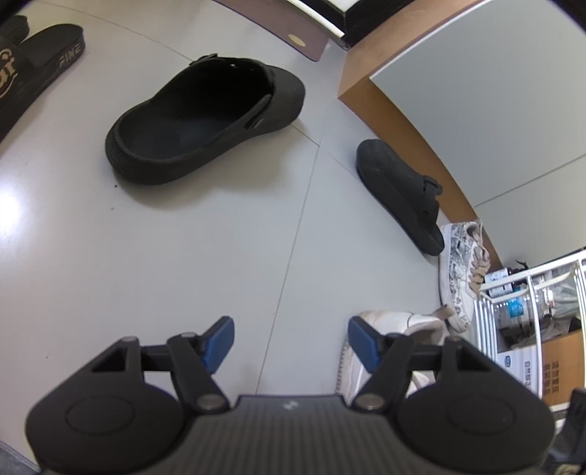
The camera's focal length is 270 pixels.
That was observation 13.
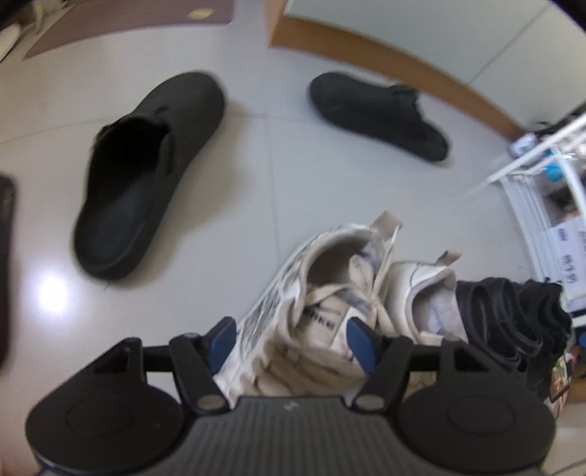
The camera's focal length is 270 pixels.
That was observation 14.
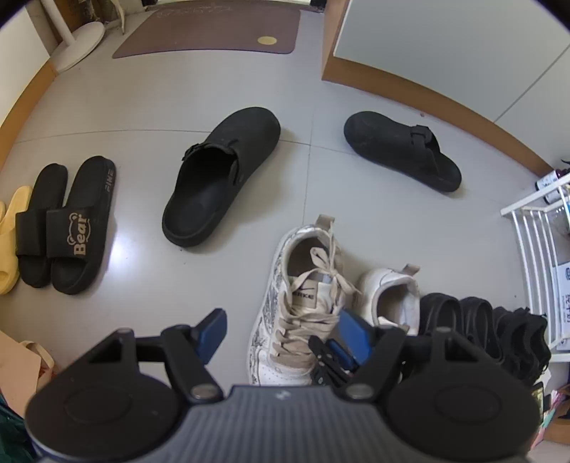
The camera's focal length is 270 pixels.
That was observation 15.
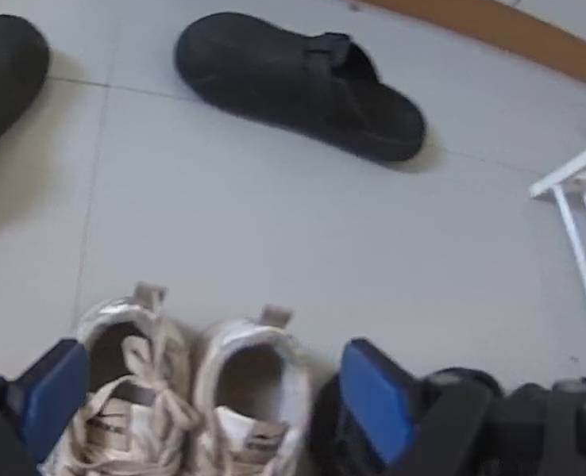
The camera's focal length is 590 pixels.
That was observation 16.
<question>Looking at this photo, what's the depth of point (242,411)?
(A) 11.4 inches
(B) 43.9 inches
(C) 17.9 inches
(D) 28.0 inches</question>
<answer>(C)</answer>
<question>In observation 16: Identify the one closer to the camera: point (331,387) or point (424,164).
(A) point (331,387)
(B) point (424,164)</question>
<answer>(A)</answer>
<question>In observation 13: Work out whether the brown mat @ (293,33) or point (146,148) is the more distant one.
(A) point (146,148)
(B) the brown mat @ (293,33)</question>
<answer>(B)</answer>
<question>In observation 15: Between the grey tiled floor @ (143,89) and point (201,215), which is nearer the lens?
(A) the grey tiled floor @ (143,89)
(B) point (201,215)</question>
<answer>(B)</answer>
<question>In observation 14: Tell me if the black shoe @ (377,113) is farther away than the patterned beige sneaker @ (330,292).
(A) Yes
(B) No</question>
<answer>(A)</answer>
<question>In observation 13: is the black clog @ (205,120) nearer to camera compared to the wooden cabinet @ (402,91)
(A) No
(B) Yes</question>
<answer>(B)</answer>
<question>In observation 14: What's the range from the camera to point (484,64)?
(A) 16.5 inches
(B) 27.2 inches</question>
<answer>(A)</answer>
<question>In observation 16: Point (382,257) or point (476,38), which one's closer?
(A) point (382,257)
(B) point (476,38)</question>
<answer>(A)</answer>
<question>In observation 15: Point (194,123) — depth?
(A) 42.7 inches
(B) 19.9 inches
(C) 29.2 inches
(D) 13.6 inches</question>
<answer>(B)</answer>
